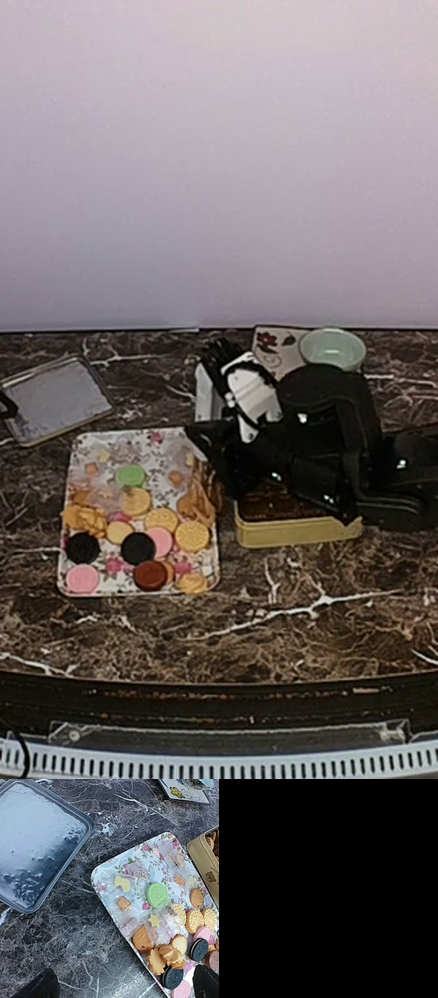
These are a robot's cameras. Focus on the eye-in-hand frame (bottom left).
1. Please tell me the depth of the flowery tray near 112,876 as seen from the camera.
27.5 cm
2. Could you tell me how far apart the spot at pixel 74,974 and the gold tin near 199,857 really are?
33.0 cm
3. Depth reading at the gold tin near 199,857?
34.9 cm
